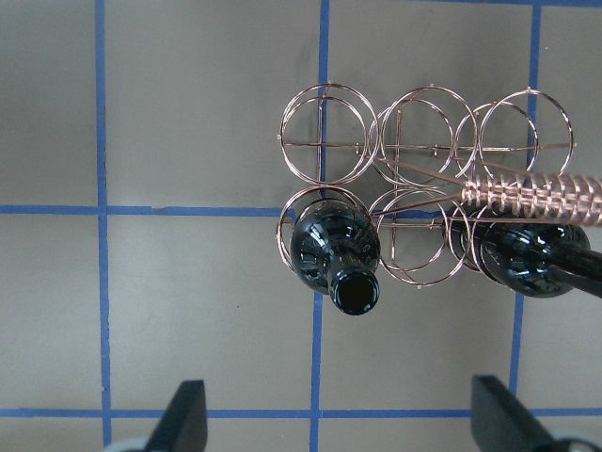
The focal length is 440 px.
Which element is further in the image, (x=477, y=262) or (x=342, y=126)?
(x=342, y=126)

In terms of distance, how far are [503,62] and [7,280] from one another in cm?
61.1

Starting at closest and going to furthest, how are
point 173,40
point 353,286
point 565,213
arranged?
1. point 565,213
2. point 353,286
3. point 173,40

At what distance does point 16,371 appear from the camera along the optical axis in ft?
1.653

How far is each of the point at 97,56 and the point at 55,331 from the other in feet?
1.024

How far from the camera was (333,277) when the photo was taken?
0.254 metres

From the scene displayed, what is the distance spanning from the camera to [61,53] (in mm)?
472

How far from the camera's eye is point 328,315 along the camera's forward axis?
0.511 meters

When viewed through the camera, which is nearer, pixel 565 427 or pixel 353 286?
pixel 353 286

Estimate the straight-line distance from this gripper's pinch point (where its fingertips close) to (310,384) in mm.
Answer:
381

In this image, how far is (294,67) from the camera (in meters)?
0.482

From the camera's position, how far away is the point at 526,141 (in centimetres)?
49.9

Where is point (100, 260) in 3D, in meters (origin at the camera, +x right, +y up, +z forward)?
(-0.229, -0.039, 0.495)

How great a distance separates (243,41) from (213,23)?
0.038m

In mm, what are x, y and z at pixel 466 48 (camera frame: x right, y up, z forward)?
(181, 198, 486)

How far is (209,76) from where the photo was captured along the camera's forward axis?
1.574 feet

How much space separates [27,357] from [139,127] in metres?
0.295

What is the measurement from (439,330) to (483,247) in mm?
170

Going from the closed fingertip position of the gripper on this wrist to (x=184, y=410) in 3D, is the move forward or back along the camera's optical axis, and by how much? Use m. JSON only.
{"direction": "back", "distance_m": 0.036}

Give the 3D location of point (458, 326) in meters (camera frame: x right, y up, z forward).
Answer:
(0.184, -0.118, 0.517)

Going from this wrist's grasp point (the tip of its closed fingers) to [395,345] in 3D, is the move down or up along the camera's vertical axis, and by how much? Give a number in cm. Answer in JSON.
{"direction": "down", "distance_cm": 8.3}

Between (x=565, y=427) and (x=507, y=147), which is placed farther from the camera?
(x=565, y=427)

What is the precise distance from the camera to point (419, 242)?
1.659 ft

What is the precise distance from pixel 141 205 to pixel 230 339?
184 mm

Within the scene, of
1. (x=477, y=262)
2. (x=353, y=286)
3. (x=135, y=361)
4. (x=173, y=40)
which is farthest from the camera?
(x=135, y=361)

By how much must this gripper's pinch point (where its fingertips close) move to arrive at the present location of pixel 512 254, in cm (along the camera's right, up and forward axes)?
(15.6, 3.5, 19.0)

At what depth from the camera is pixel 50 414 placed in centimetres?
51.0
